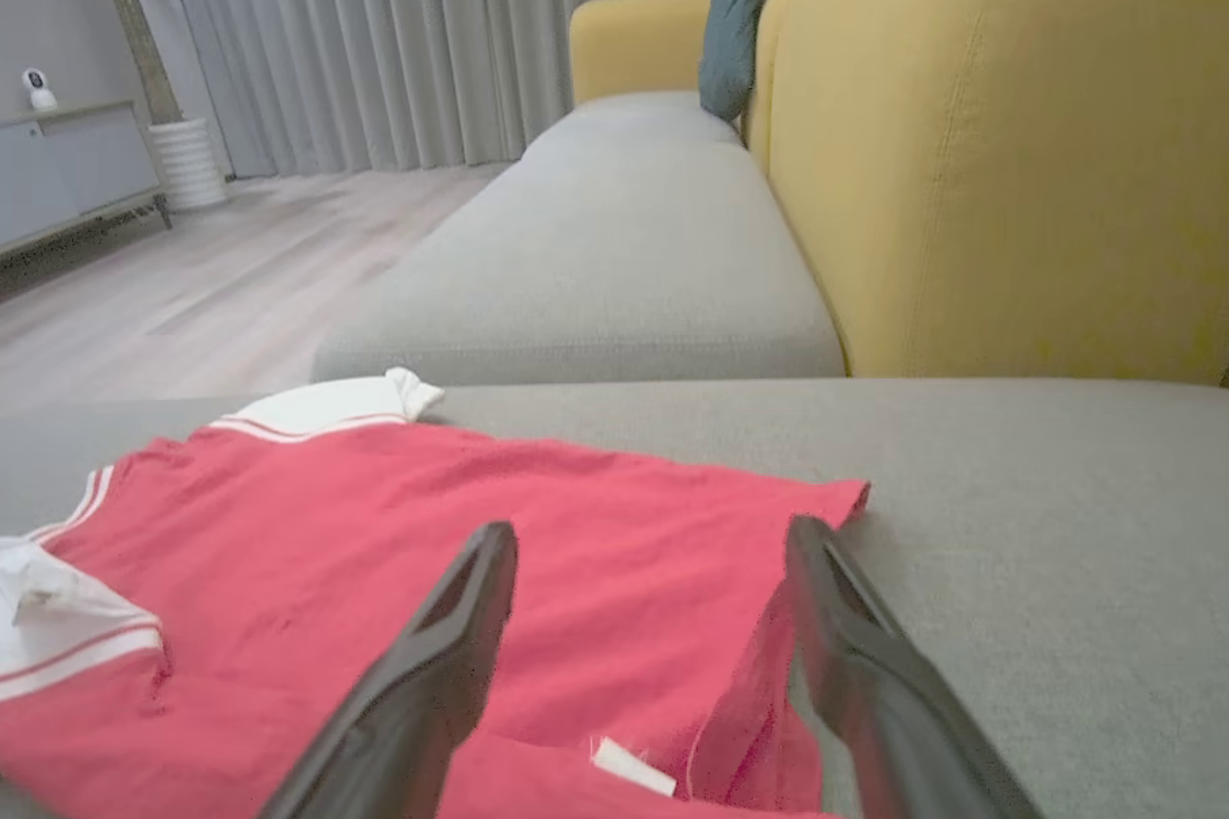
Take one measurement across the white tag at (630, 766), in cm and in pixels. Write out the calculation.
True span ≈ 2.6 cm
Endpoints: (597, 750), (674, 788)
Span in pixels = √((674 - 597)² + (788 - 750)²) = 86 px
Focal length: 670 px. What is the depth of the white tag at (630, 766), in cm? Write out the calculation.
Depth = focal length × true span / span in pixels = 670 × 2.6 / 86 = 20.3 cm
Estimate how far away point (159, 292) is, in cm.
201.0
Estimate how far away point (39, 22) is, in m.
2.479
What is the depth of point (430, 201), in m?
2.869
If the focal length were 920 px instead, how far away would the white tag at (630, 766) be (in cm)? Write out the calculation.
Depth = focal length × true span / span in pixels = 920 × 2.6 / 86 = 27.8 cm
